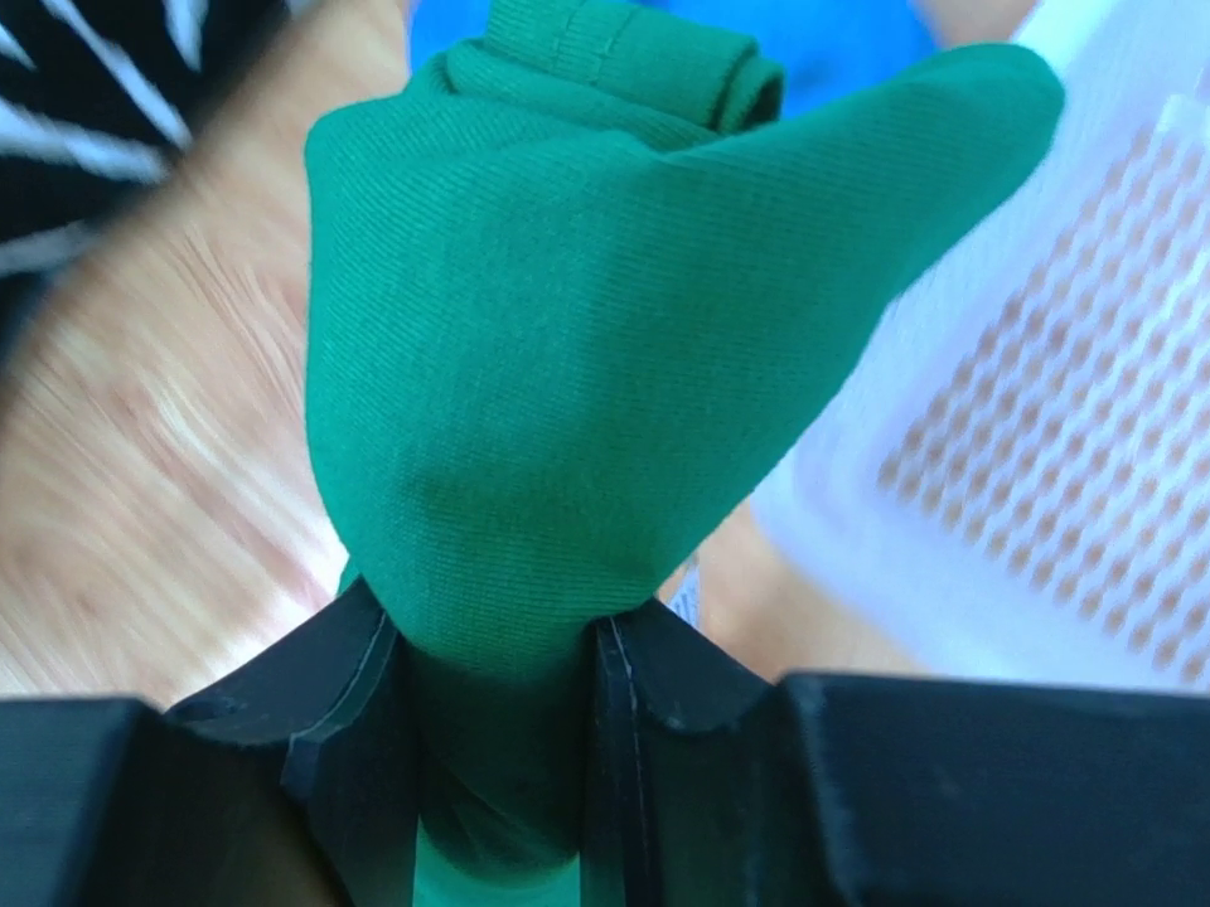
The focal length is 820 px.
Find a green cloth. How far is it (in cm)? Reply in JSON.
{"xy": [616, 256], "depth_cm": 9.3}
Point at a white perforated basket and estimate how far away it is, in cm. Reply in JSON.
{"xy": [1037, 495], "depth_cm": 31.7}
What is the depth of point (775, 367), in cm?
10.1
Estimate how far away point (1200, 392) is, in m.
0.304
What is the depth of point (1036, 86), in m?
0.124
